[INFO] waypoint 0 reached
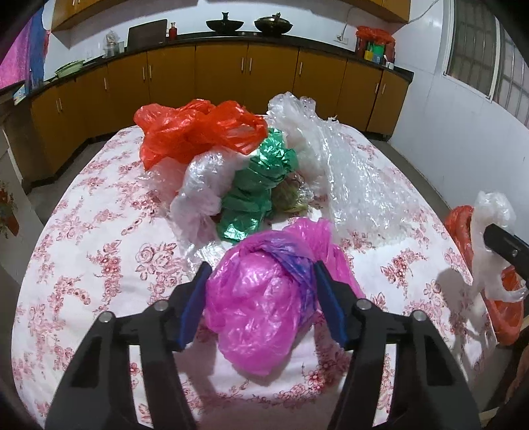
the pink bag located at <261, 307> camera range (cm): 9.1
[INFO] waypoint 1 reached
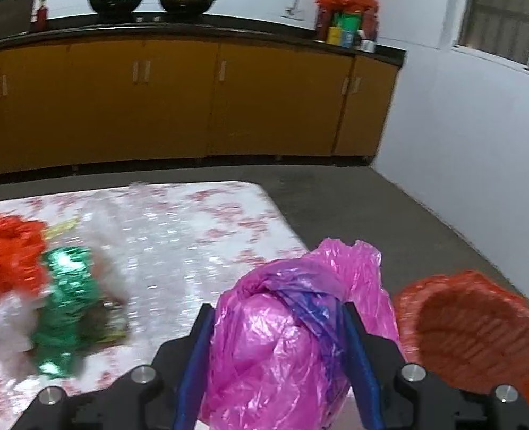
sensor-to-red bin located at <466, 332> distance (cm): 39.6
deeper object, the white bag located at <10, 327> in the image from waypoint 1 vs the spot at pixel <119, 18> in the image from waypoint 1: spot at pixel <119, 18> in the image from waypoint 1
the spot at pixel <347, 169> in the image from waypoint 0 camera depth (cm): 19.1
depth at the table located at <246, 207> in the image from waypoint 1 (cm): 47.9
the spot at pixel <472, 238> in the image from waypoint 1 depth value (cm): 148.4
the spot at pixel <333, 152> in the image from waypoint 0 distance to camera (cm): 18.6
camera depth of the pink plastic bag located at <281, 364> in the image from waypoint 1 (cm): 9.2
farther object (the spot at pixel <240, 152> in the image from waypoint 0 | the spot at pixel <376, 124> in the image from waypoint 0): spot at pixel <376, 124> in the image from waypoint 0
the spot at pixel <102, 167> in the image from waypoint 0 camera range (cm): 23.4
